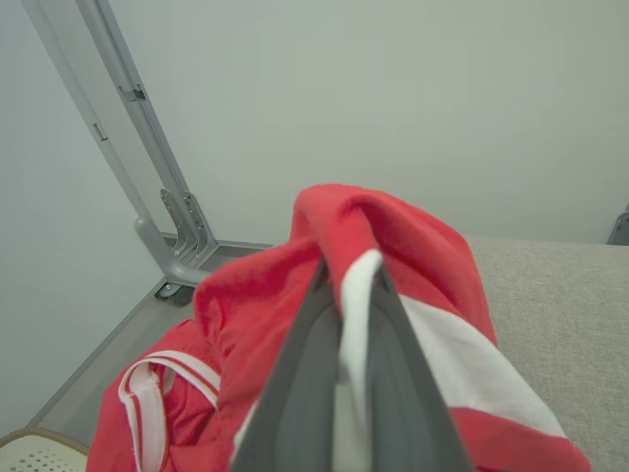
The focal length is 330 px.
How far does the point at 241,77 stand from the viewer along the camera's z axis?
2.066 ft

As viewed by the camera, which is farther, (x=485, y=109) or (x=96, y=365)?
(x=96, y=365)

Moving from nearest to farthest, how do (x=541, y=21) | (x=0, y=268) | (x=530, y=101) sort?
(x=541, y=21) < (x=530, y=101) < (x=0, y=268)

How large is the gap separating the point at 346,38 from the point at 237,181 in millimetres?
417

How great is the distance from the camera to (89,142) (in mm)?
657

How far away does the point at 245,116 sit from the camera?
683 mm

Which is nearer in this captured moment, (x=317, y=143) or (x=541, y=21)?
(x=541, y=21)

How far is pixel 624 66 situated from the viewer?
39.9cm

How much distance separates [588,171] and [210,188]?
81.0 centimetres

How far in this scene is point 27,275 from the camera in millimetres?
578

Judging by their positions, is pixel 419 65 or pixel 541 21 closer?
pixel 541 21

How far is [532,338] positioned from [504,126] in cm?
40.0

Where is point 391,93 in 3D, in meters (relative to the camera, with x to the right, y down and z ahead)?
(0.134, -0.249, 0.543)

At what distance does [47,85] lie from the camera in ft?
1.890

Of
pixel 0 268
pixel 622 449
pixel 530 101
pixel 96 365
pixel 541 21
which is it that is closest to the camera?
pixel 622 449

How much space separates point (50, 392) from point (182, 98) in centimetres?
63.0

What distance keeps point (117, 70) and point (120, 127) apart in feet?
0.379

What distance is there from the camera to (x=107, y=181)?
2.289 feet

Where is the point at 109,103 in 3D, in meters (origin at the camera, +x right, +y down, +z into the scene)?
(-0.429, -0.278, 0.693)

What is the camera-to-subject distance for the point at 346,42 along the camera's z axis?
20.54 inches

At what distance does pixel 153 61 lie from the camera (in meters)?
0.680

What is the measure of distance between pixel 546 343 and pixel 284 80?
1.885 ft

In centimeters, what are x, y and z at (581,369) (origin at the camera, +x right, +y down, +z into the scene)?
(19.4, 9.8, 21.8)
